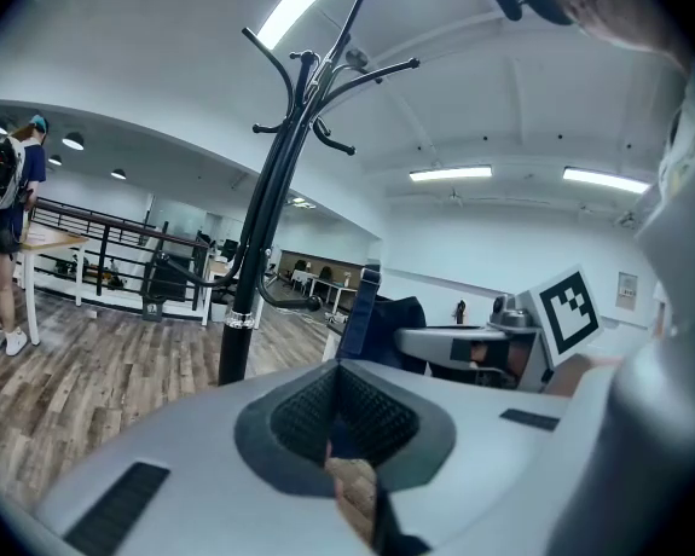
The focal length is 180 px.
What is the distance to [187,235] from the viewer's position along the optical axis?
3.88m

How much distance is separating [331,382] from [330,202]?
3282 millimetres

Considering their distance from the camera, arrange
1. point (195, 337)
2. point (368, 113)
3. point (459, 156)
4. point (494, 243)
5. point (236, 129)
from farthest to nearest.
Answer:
point (494, 243) > point (459, 156) > point (368, 113) > point (236, 129) > point (195, 337)

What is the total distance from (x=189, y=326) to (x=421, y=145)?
4.10 meters

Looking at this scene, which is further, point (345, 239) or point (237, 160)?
point (345, 239)

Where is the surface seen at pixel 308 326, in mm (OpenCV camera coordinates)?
(-661, 854, 3063)

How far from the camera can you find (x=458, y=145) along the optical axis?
6.839ft

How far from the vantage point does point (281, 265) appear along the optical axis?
5.43m

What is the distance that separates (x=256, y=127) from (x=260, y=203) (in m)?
0.22

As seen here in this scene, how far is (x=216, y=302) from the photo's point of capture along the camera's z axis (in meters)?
2.06

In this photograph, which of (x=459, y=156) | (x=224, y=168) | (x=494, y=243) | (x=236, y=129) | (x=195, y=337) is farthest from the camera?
(x=224, y=168)

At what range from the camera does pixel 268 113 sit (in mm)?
1908

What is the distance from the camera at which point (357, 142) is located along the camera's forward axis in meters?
2.68

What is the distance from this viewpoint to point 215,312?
79.41 inches

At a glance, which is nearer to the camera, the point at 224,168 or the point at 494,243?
the point at 494,243

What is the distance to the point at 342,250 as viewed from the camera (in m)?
4.58

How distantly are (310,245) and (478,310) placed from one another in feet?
14.40

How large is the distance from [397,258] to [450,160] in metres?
2.17

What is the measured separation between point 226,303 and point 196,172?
378.5 centimetres

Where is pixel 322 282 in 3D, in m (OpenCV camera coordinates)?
(-0.632, 0.109, 4.509)

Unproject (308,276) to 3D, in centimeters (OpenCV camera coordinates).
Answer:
(-103.8, -4.5, 481.7)

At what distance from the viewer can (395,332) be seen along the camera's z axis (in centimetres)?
19.0

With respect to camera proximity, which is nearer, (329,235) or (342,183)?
(342,183)
